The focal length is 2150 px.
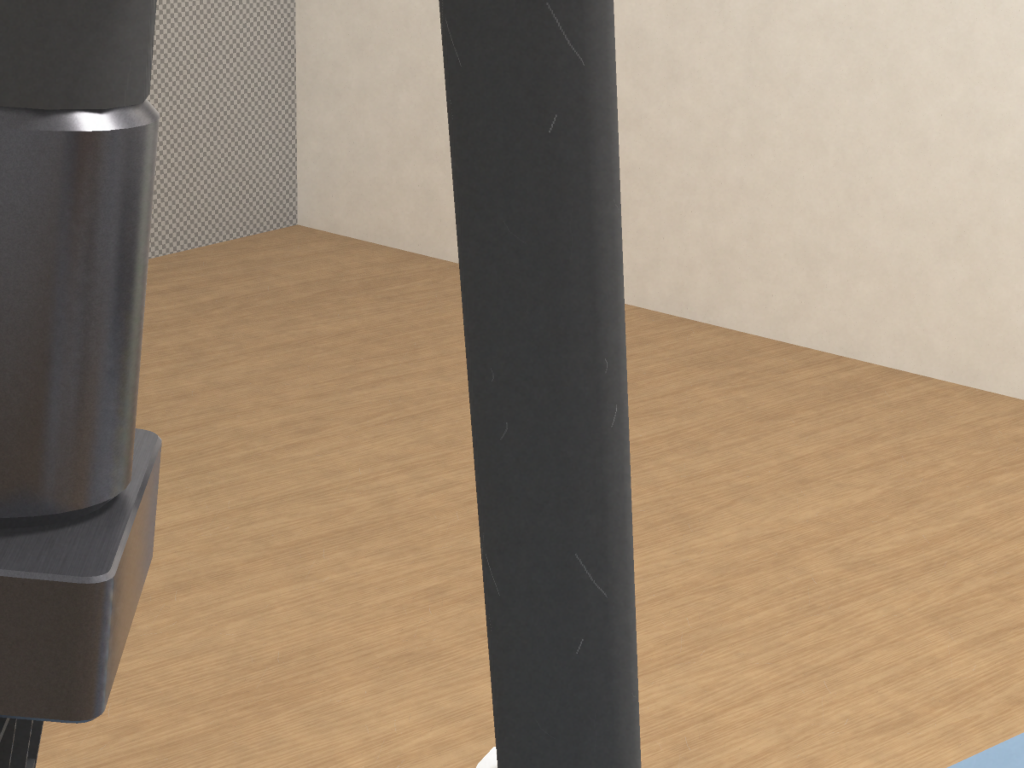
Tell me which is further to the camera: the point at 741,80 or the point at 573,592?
the point at 741,80

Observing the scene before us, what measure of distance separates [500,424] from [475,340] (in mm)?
27

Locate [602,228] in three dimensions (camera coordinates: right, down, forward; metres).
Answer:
(0.026, -0.045, 0.624)

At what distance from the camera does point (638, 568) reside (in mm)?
3267

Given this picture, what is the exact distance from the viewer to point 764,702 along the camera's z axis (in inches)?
111.86

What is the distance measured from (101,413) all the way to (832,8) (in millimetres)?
3953

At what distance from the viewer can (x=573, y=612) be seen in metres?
0.68

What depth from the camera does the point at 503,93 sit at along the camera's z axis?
59.5cm

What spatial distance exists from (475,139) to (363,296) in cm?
409.8

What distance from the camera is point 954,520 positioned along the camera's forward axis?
3488 millimetres

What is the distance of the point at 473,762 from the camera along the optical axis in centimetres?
266.6

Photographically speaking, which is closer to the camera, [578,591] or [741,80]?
[578,591]

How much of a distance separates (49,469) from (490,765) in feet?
1.39

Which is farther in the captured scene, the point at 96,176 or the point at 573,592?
the point at 573,592

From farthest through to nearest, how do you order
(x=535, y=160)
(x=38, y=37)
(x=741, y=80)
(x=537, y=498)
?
(x=741, y=80) > (x=537, y=498) > (x=535, y=160) > (x=38, y=37)

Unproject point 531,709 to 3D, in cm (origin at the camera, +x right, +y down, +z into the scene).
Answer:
(0.6, 10.6, 69.9)

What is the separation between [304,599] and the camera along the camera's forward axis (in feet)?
10.27

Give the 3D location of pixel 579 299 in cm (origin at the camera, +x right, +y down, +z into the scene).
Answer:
(2.0, -2.5, 62.8)

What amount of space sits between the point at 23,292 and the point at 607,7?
292mm

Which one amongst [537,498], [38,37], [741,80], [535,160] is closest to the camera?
[38,37]

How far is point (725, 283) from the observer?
4.49m

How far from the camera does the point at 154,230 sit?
16.250 ft

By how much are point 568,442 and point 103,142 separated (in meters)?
0.32
